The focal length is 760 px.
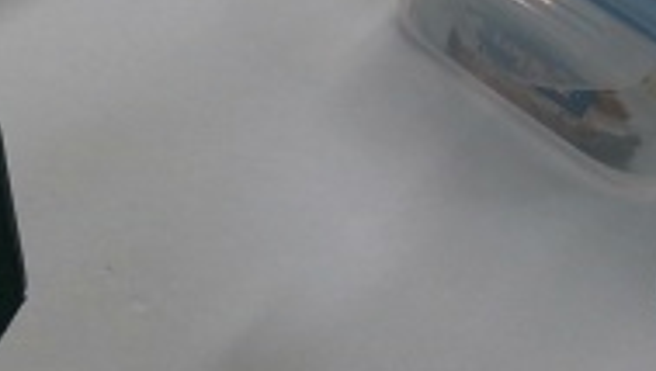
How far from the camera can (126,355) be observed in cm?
14.4

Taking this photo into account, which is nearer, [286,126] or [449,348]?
[449,348]

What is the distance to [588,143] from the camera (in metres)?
0.17

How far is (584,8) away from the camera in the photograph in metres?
0.14

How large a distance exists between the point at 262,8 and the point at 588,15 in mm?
87

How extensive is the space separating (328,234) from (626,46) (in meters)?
0.07

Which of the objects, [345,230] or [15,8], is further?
[15,8]

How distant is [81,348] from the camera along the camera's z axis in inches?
5.64

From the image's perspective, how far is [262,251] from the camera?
15.9 cm

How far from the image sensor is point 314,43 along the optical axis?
193 millimetres

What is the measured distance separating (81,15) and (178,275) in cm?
8.0

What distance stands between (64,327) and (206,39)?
0.08 m

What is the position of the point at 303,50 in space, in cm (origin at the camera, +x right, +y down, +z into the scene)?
(-0.6, -3.4, 19.1)

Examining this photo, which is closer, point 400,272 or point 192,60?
point 400,272

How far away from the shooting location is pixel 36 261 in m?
0.15

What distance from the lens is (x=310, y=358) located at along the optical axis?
0.481 feet

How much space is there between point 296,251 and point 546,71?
0.07m

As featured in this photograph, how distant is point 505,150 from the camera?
17.9 cm

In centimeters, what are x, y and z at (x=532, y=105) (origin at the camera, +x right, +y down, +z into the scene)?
(4.7, -1.9, 17.8)

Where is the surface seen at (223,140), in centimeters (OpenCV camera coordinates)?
(-2.4, -1.0, 17.3)
